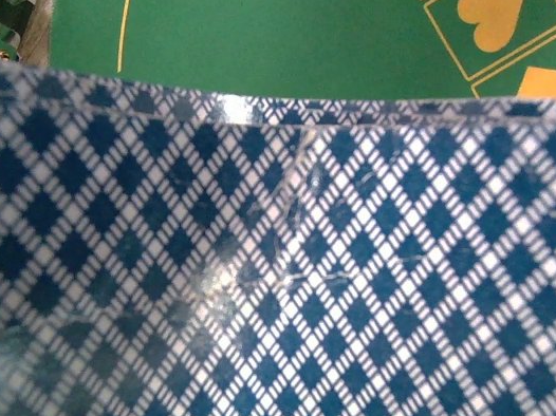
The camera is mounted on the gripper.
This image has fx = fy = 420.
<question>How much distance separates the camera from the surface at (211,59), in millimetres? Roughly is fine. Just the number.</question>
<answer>209</answer>
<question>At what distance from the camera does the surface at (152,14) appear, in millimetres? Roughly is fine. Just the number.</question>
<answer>210</answer>
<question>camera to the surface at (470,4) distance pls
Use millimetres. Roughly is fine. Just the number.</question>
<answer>200</answer>
